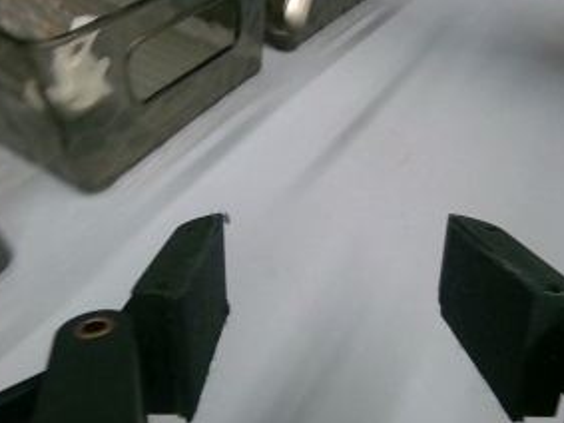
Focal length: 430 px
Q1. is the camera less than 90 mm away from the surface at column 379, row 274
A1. No.

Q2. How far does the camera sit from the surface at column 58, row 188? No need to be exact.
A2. 211 mm.

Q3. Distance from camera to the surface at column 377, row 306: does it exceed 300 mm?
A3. No.

